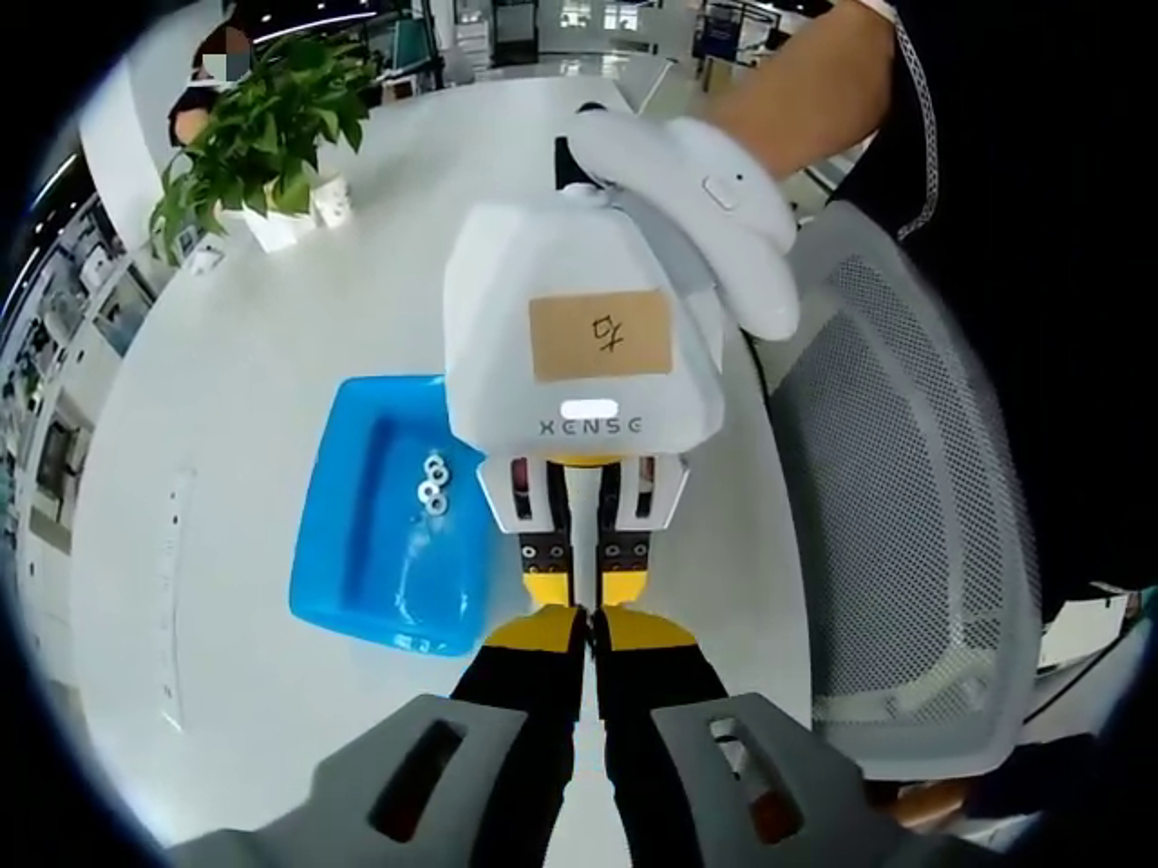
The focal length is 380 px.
Prompt: What is the position of the tan label expressed in the camera frame? Axes: x right, y down, z forward. Answer in mm.
Response: 4, -18, 64

